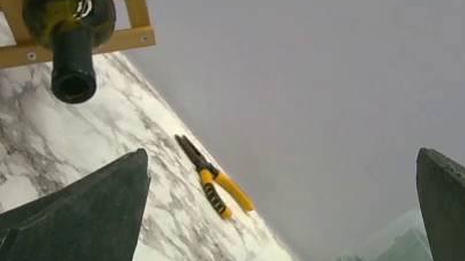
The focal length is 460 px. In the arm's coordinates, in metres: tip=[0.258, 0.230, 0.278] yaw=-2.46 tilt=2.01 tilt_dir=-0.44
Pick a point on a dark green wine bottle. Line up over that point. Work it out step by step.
Dark green wine bottle: pixel (67, 4)
Spot straight below the gripper: below the picture
Error right in the picture ≈ -0.166 m
Error up in the picture ≈ 0.235 m
Picture right, in the arm's axes = (cos(yaw), sin(yaw)) = (cos(-2.46), sin(-2.46)) = (-0.777, -0.630)
Picture up, in the arm's axes = (-sin(yaw), cos(yaw)) = (0.630, -0.777)
Move = error right · picture right + error up · picture up = -0.166 · (-0.777, -0.630) + 0.235 · (0.630, -0.777) = (0.277, -0.078) m
New position = tip + move = (0.258, 0.230) + (0.277, -0.078) = (0.535, 0.152) m
Length of the move = √(0.277² + (-0.078)²) = 0.288 m
Lined up to begin with (within 0.02 m)? 0.288 ≥ 0.02, so no
